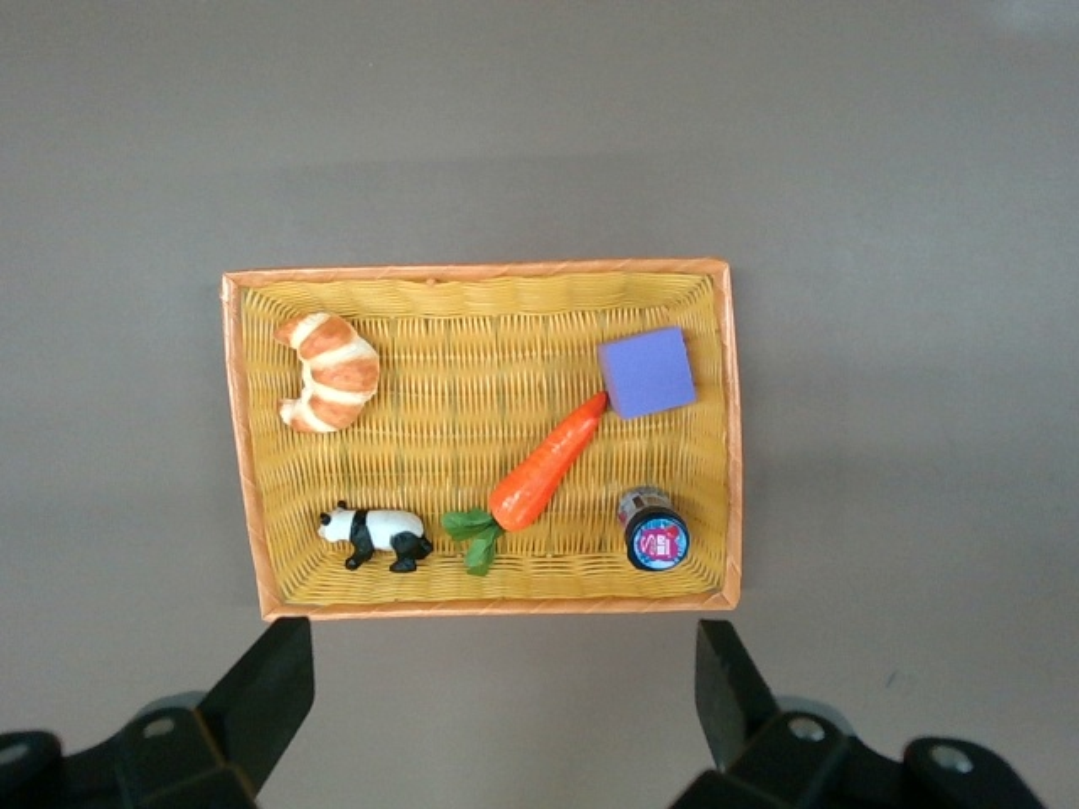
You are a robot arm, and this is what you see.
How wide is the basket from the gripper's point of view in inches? 11.0 in.
